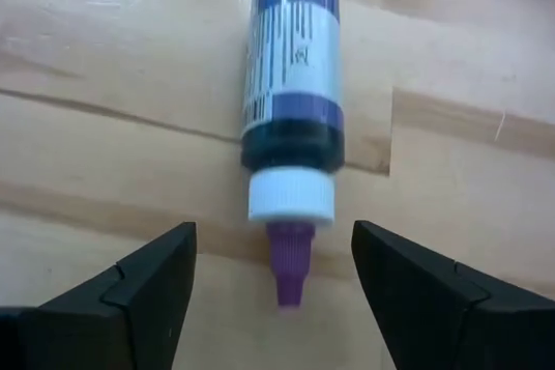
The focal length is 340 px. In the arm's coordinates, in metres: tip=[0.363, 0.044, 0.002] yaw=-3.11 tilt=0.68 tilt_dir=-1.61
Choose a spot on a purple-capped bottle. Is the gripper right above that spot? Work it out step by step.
Purple-capped bottle: at (292, 155)
Where the gripper would land: (285, 240)
Gap right in the picture ~ -0.001 m
Gap up in the picture ~ 0.022 m
Picture right, in the arm's axes = (cos(yaw), sin(yaw)) = (cos(-3.11), sin(-3.11)) = (-1.000, -0.032)
Picture up, in the arm's axes = (-sin(yaw), cos(yaw)) = (0.032, -1.000)
Move = gap right * picture right + gap up * picture up = -0.001 * (-1.000, -0.032) + 0.022 * (0.032, -1.000) = (0.002, -0.022) m
Goal = tip + move = (0.363, 0.044) + (0.002, -0.022) = (0.365, 0.022) m
Length of the move = sqrt(0.002**2 + (-0.022)**2) = 0.022 m
Lined up (within 0.02 m)? 0.022 >= 0.02, so no
